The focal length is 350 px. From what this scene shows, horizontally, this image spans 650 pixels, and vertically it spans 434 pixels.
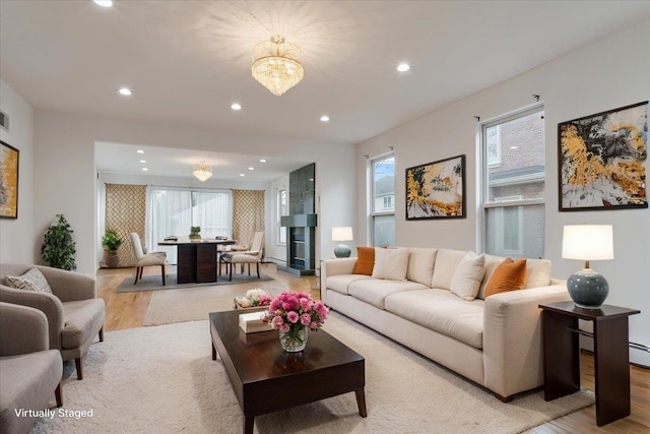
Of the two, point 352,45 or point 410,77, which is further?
point 410,77

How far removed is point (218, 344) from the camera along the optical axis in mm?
2502

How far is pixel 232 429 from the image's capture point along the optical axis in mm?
1900

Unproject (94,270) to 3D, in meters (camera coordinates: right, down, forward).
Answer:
(-3.26, 0.76, 4.90)

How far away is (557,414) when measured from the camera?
2.03m

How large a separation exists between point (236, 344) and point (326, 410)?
0.71 meters

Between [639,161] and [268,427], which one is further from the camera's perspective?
[639,161]

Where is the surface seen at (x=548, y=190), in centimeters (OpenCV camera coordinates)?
(221, -26, 342)

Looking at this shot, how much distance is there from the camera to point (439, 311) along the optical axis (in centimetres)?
266

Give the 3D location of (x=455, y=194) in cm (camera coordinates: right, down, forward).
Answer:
(170, -29, 451)

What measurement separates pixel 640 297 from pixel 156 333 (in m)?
4.37

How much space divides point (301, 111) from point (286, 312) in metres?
3.50

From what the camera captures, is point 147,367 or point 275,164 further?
point 275,164

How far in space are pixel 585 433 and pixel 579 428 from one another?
48 mm

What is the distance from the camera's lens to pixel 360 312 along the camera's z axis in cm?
376

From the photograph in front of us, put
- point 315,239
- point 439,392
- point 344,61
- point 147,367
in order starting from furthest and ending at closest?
point 315,239
point 344,61
point 147,367
point 439,392

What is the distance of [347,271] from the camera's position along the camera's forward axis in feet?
15.1

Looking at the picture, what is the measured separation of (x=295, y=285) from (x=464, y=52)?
182 inches

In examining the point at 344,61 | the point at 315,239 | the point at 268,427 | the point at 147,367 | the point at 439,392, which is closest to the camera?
the point at 268,427

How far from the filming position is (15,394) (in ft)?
4.94

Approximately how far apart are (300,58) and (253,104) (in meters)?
1.55

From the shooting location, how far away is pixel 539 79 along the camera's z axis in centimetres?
352

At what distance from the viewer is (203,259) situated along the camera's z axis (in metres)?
6.60
